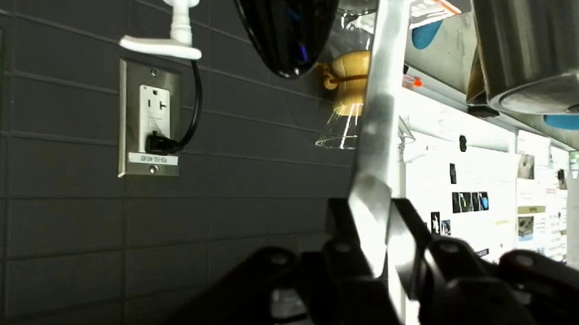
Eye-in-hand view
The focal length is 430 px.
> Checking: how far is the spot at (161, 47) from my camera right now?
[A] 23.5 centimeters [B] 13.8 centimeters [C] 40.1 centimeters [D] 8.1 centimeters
[A] 23.5 centimeters
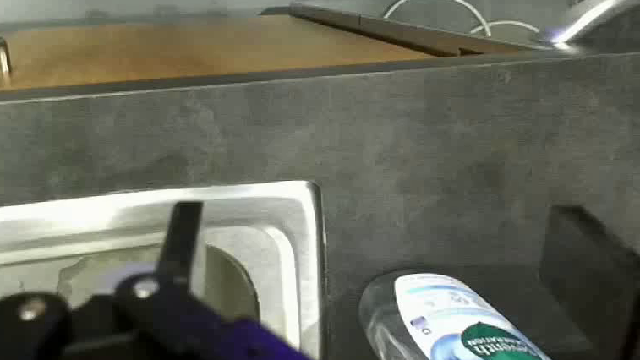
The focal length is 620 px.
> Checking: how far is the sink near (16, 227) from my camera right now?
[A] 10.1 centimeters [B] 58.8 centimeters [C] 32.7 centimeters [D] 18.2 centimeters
[C] 32.7 centimeters
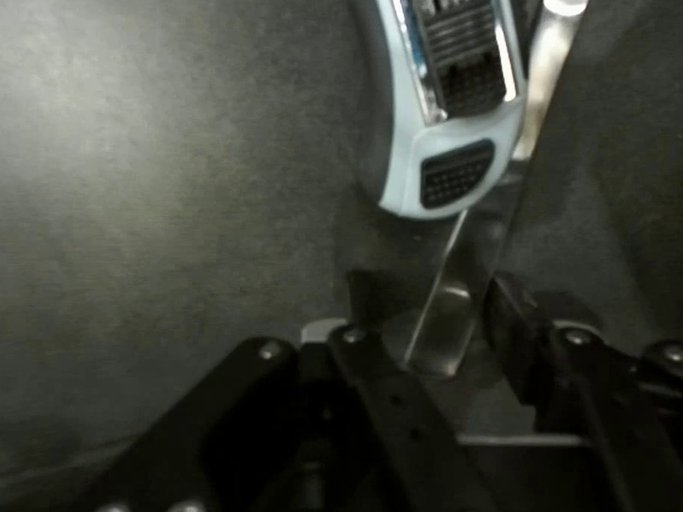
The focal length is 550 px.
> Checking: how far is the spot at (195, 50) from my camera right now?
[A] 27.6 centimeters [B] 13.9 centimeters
[B] 13.9 centimeters
